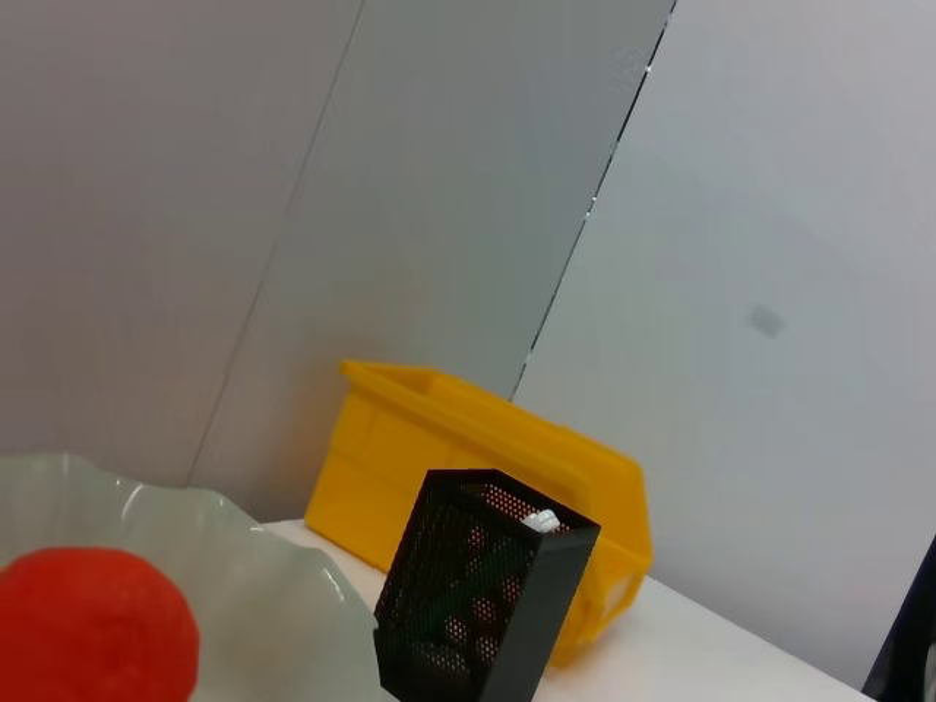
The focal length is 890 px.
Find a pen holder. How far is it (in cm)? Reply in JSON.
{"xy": [477, 609], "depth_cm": 42.2}
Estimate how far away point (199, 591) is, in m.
0.421
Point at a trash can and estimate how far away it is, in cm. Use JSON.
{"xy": [483, 452], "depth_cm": 54.8}
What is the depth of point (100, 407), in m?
0.493
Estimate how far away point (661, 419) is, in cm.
86.3
